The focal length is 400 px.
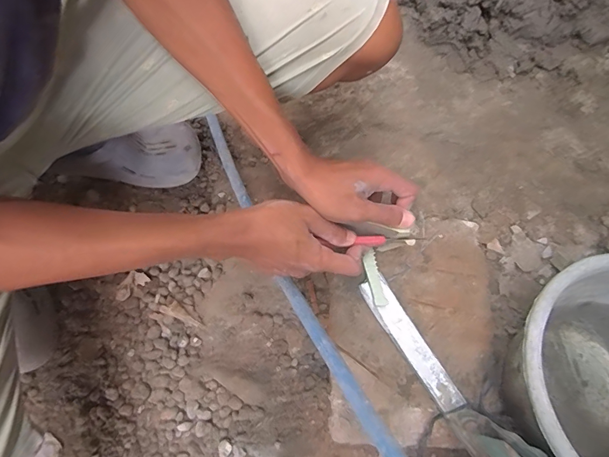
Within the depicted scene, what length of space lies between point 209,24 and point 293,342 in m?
0.40

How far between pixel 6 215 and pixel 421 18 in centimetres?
70.3

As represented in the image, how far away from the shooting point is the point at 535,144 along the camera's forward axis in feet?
2.18

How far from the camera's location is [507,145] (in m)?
0.66

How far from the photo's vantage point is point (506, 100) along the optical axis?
70.2 cm

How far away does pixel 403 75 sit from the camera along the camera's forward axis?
704 mm

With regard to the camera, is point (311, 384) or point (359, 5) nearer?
point (359, 5)

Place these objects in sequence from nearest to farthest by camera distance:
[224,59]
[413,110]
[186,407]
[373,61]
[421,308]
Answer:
[224,59]
[373,61]
[421,308]
[186,407]
[413,110]

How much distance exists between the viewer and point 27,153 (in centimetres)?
39.5

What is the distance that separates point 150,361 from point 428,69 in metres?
0.66

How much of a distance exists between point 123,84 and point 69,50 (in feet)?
0.17

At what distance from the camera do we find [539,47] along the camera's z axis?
733 millimetres

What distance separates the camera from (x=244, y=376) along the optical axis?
54.6cm

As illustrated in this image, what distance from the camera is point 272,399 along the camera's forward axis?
0.54 meters

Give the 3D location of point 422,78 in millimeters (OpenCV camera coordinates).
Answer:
(209, -266, 708)

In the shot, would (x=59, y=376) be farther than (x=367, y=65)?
Yes

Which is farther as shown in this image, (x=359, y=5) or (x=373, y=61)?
(x=373, y=61)

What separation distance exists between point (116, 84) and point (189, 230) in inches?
6.96

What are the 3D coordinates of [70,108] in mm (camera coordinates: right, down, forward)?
(-237, -121, 404)

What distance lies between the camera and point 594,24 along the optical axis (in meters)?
0.74

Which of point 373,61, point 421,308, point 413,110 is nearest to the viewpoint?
point 373,61

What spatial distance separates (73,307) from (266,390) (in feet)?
1.03

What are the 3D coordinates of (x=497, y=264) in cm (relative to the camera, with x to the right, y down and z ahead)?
(27.8, 5.2, 57.4)
